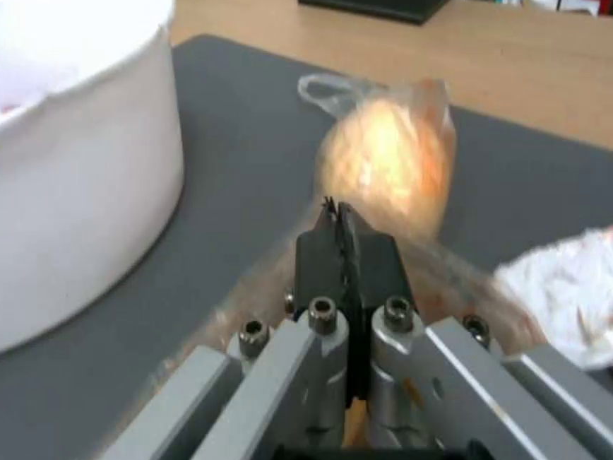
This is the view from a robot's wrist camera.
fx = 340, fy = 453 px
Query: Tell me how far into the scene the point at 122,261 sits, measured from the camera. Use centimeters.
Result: 19.8cm
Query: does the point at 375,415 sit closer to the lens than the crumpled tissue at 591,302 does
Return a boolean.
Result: true
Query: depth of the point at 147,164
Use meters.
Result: 0.193m
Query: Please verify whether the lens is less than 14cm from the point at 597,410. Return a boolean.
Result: true
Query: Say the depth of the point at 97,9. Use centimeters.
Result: 26.1cm
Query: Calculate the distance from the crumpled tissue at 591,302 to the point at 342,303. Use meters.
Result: 0.128m
